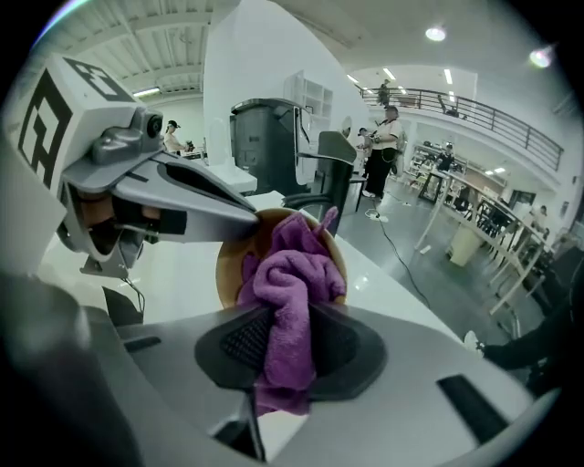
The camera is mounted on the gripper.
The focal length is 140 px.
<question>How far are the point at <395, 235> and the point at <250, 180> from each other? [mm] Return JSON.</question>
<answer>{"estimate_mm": 1335}</answer>
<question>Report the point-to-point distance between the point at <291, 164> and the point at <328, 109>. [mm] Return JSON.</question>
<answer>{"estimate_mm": 1893}</answer>
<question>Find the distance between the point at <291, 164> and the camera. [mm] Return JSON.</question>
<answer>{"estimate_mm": 1157}</answer>
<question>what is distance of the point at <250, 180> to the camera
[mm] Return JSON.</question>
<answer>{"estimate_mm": 611}</answer>
